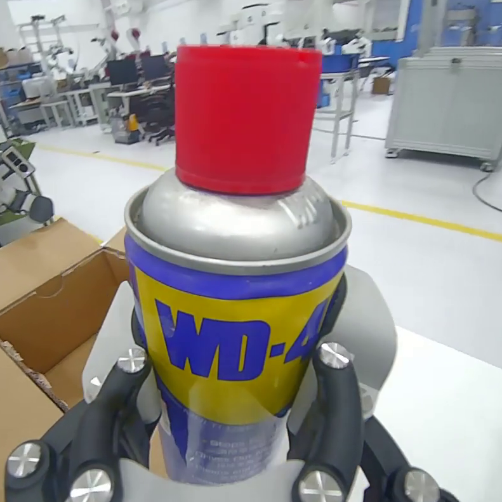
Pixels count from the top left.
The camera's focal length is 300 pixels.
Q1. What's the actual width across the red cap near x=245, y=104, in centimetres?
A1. 3.1 centimetres.

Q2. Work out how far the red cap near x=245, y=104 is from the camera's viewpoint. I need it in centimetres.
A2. 6.0 centimetres.

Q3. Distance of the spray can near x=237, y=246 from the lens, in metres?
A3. 0.067 metres.

